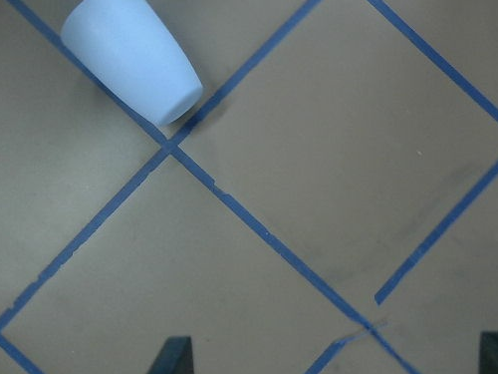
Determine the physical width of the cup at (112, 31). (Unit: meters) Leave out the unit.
0.069

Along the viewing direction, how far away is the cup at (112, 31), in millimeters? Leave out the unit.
364

